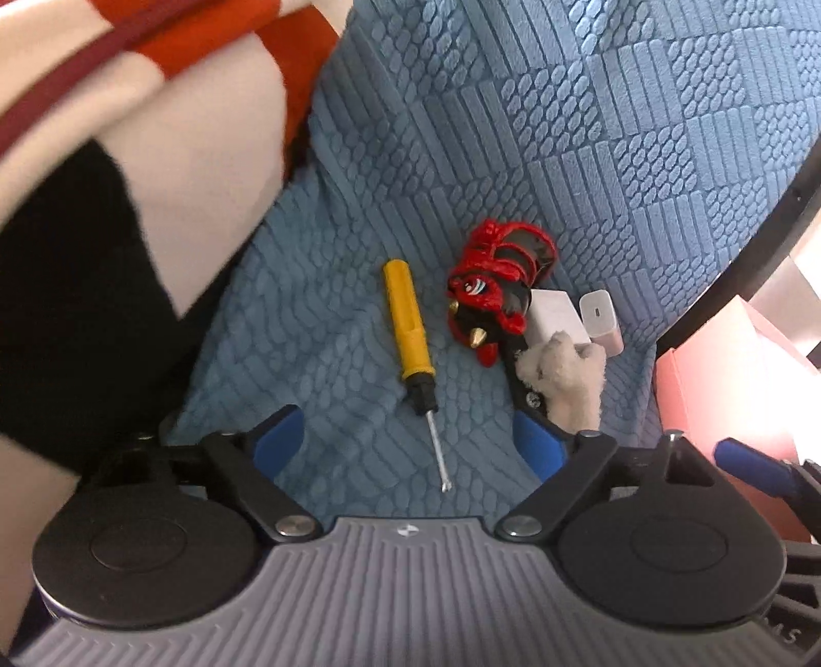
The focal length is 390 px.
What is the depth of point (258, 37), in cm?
14.7
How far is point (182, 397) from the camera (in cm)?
18.6
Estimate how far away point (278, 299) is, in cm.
22.8
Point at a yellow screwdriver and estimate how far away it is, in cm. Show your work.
Pixel: (409, 329)
Opposite edges: (401, 378), (435, 372)
Span in the image = sqrt((435 - 401)^2 + (378 - 372)^2) = 35 px
Actual span: about 2.1 cm
Depth = focal length * actual span / span in the image = 390 * 2.1 / 35 = 23.4 cm
